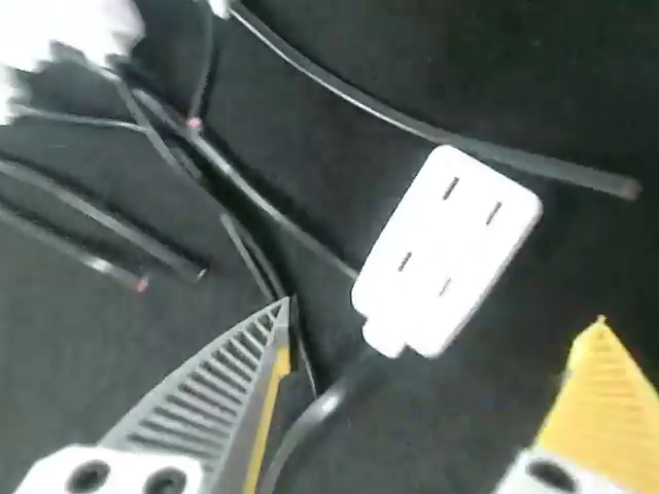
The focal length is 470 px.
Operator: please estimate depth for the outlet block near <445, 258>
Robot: 13.1 cm.
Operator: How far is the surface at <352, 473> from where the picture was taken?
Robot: 15.4 cm.
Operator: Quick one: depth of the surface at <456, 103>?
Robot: 13.4 cm.
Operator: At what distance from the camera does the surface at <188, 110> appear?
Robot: 15.9 cm.
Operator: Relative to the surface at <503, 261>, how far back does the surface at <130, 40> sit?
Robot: 2.7 cm.
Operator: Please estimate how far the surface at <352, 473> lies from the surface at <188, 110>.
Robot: 13.3 cm.
